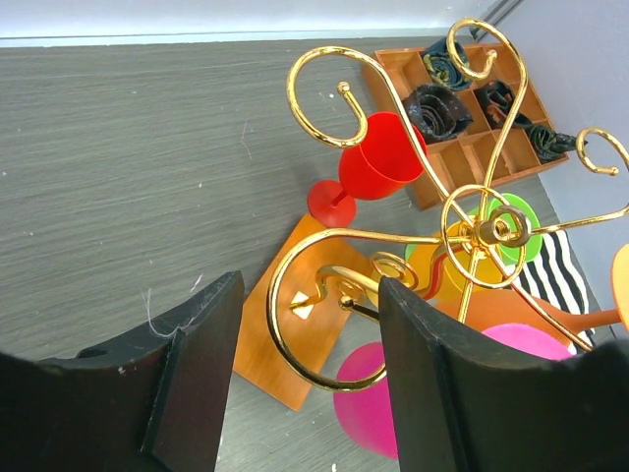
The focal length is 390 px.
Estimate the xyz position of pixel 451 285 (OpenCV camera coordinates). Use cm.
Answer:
(14.2, 5.0, 39.9)

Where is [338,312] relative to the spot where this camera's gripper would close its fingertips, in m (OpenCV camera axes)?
(0.032, 0.076, 0.334)

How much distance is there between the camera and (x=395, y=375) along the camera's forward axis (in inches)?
4.55

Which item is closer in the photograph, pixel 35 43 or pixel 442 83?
pixel 35 43

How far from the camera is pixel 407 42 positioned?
0.73 meters

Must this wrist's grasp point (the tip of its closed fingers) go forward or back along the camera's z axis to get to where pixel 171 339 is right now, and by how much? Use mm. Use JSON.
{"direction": "back", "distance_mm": 68}

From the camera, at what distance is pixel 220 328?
0.377ft

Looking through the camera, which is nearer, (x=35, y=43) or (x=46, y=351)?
(x=46, y=351)

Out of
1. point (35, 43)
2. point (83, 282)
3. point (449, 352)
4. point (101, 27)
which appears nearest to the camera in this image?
point (449, 352)

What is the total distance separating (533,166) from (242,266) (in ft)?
1.82

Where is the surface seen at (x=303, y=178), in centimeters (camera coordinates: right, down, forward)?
(-1.6, -8.4, 54.4)

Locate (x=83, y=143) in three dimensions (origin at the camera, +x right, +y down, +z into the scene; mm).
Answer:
(-269, -110, 443)

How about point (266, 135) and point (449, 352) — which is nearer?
point (449, 352)

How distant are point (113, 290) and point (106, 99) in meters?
0.24

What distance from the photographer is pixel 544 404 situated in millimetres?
48

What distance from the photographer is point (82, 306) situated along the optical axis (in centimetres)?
39.7

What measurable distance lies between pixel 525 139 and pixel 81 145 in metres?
0.70

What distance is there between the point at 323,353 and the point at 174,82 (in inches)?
15.79

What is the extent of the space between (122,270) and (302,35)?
1.503 ft

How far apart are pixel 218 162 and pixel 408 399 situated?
450 millimetres

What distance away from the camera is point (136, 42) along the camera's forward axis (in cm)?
50.4

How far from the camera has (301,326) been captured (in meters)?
0.46

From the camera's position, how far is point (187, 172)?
1.577 feet

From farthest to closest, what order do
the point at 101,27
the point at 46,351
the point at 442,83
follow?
the point at 442,83 > the point at 101,27 > the point at 46,351

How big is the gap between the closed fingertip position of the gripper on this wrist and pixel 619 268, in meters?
0.18

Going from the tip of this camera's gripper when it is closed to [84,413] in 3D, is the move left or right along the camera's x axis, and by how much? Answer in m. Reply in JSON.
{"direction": "left", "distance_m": 0.030}

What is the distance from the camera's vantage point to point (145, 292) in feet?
1.39
